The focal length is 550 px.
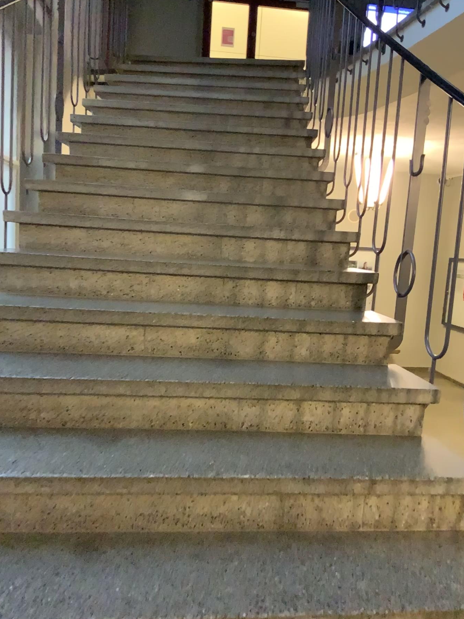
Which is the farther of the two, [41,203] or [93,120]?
[93,120]

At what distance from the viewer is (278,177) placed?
10.4 feet

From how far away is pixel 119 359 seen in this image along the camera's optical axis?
75.8 inches

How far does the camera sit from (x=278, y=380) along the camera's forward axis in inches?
71.1

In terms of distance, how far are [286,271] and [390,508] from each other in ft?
3.61

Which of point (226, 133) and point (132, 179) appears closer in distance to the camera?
point (132, 179)

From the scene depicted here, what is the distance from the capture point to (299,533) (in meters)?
1.47

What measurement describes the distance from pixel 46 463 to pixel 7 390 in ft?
1.10

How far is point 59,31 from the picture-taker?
11.2 feet

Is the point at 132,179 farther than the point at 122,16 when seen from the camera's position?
No

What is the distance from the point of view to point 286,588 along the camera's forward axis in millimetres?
1232

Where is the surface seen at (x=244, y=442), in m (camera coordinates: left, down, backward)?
(-0.04, 0.40, -1.64)

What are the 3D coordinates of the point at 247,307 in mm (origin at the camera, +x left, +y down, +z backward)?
(-61, -8, -2229)

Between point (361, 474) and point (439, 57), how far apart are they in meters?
3.35

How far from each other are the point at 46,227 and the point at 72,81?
1405mm

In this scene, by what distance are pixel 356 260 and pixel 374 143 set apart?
55 cm

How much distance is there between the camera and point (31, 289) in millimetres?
2186

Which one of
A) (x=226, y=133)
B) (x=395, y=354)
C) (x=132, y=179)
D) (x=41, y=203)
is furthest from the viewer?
(x=226, y=133)

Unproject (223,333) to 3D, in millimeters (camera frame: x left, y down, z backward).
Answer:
(30, 88, -2021)

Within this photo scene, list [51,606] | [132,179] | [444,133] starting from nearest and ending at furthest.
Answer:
[51,606], [444,133], [132,179]

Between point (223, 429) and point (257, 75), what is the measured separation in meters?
3.87

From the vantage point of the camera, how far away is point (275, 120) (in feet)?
12.8

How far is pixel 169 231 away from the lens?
259 centimetres
